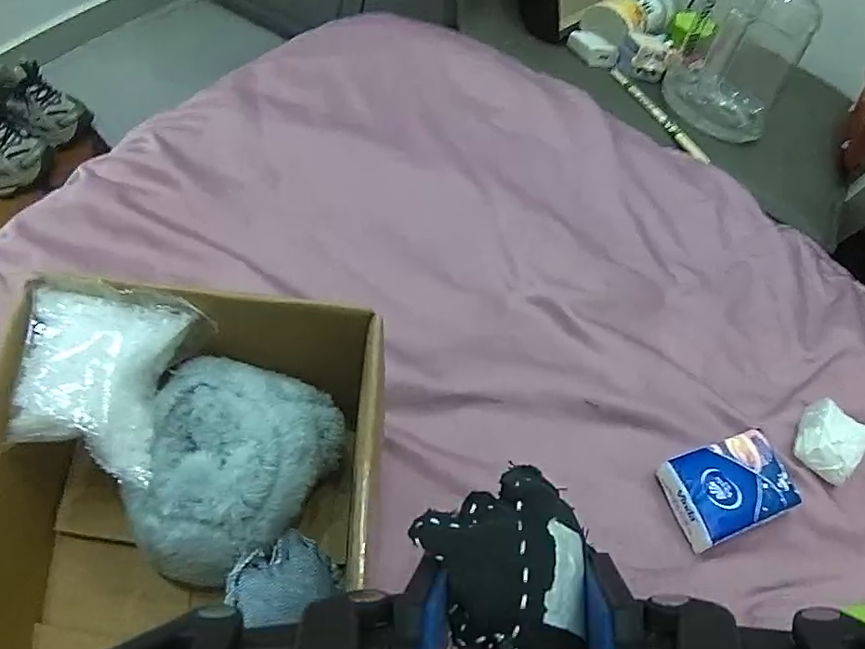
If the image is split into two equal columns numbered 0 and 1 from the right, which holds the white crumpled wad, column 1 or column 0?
column 0
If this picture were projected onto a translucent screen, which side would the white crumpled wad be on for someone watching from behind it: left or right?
left
